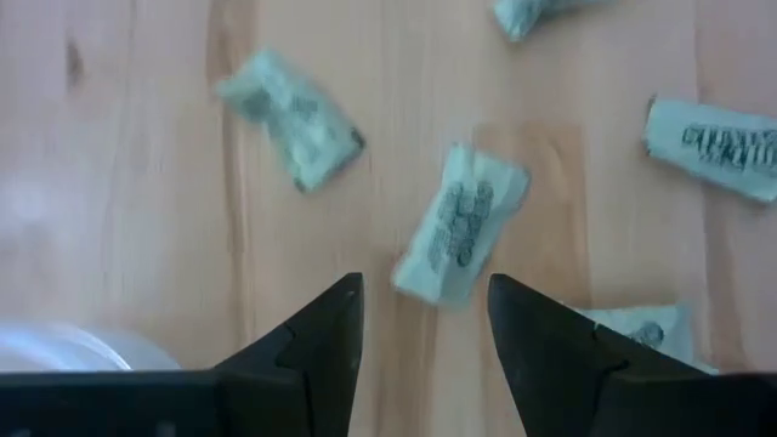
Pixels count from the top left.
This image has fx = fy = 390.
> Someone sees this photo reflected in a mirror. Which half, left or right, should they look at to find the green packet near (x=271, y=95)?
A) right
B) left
A
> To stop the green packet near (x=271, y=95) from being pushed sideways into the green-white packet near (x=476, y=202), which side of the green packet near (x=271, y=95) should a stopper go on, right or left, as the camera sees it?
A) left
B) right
B
